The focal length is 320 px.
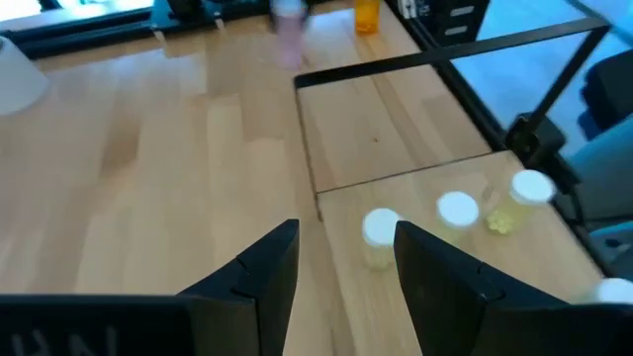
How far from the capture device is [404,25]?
0.545 metres

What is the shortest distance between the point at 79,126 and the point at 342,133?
1.242ft

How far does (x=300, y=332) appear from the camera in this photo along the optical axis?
0.281 m

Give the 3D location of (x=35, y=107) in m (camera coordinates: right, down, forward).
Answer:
(-0.437, -0.113, 0.487)

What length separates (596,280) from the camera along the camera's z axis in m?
0.242

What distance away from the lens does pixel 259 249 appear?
8.0 centimetres

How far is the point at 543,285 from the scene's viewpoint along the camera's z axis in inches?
9.58

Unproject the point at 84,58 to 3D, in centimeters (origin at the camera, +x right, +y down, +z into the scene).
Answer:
(-41.1, -21.4, 55.4)

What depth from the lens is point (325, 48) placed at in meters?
0.517

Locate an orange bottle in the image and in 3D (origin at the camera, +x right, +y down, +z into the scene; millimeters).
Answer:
(367,16), at (76, -261, 505)

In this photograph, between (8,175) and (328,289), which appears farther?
(8,175)

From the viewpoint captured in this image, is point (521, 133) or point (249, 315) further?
point (521, 133)

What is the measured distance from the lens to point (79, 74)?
0.528 metres

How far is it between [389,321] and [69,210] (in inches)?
14.95

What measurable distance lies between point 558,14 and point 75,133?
247.4cm

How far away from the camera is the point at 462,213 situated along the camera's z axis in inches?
8.48

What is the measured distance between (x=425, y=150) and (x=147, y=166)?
0.346 m

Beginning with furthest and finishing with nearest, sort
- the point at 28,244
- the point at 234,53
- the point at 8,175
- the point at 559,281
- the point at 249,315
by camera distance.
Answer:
the point at 234,53
the point at 8,175
the point at 28,244
the point at 559,281
the point at 249,315
